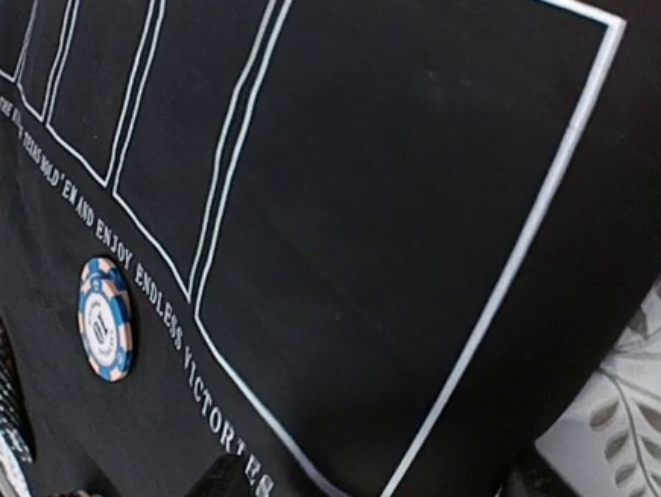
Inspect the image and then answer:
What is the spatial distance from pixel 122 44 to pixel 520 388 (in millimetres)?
167

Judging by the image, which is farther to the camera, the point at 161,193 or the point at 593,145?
the point at 161,193

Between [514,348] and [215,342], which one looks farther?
[215,342]

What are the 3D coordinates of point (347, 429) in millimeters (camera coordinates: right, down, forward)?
(3, 38, 105)

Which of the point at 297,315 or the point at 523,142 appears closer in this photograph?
the point at 523,142

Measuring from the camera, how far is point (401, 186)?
0.306 feet

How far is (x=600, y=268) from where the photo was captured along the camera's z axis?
7.5cm

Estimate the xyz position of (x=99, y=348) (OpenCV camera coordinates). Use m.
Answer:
(-0.090, 0.040, 0.187)

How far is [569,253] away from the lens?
7.6cm

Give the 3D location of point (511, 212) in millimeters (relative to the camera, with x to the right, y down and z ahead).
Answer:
(29, -6, 80)

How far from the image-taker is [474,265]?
85mm

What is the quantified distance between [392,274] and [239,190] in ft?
0.16

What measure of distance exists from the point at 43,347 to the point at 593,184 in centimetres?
25.7

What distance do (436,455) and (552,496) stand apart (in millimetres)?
26

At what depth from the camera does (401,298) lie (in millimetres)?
95

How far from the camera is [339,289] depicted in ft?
0.34

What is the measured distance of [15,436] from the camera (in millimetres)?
272

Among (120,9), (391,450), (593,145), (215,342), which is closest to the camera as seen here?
(593,145)

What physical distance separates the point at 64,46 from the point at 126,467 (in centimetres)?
18.4

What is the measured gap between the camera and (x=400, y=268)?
0.10 meters

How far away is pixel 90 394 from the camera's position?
20.3cm

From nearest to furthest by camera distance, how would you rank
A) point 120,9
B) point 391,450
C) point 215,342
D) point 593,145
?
point 593,145
point 391,450
point 215,342
point 120,9

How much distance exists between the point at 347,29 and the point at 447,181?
0.04m
